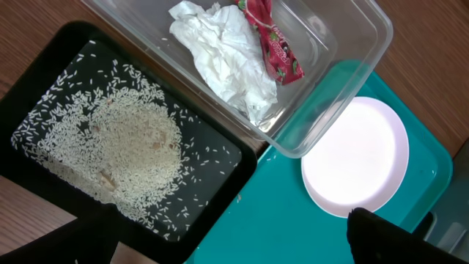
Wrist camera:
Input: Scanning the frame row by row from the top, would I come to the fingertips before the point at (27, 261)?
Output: yes
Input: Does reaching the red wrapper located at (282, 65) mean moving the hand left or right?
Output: right
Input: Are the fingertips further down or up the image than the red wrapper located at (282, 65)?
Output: down
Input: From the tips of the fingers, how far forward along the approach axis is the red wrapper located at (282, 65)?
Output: 22.4 cm
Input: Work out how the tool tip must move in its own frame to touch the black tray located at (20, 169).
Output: left by 26.0 cm, down by 9.3 cm and forward by 16.5 cm
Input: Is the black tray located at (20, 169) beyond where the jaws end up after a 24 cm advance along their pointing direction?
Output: no
